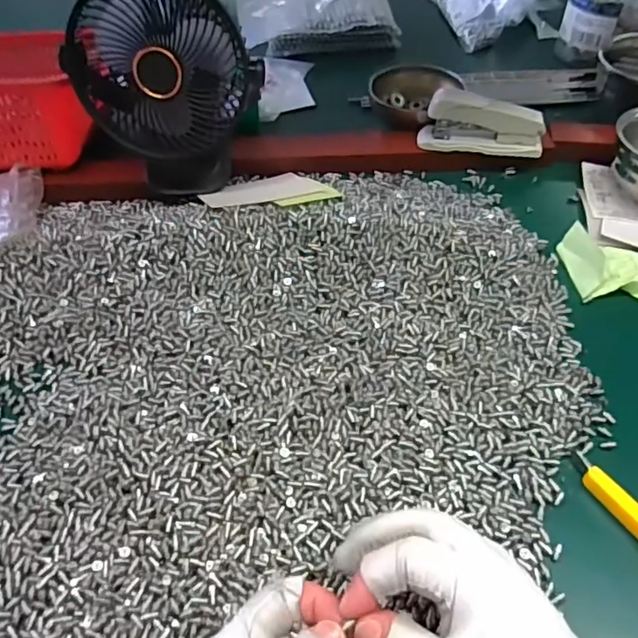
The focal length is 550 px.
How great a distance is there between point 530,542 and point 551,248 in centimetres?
28.3

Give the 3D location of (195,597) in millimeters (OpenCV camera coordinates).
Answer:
(-71, 159, 313)

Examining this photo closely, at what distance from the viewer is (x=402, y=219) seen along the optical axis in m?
0.49

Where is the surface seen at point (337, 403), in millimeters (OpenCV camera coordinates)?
(13, 61, 398)

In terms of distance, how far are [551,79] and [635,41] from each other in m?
0.10

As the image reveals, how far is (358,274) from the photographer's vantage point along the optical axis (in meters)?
0.48

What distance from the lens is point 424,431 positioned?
1.286 ft

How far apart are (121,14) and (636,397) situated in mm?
496

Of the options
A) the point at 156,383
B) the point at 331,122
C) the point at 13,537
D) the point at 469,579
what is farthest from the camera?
the point at 331,122

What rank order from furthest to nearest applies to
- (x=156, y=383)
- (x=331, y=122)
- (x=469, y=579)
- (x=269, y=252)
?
1. (x=331, y=122)
2. (x=269, y=252)
3. (x=156, y=383)
4. (x=469, y=579)

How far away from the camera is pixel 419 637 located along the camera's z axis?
24.1 cm

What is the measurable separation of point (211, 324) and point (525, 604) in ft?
0.95

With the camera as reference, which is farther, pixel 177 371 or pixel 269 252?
pixel 269 252

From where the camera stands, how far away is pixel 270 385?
405mm

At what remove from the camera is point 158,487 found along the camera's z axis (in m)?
0.35

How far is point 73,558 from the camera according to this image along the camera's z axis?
0.33 meters

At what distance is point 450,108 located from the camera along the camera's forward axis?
56.3 cm

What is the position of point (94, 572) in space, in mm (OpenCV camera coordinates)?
(-133, 150, 325)

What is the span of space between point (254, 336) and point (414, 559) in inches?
9.27

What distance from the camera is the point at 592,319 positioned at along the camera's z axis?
1.510 ft

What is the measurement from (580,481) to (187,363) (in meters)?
0.29

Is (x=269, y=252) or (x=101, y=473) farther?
(x=269, y=252)

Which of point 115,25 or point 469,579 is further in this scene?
point 115,25
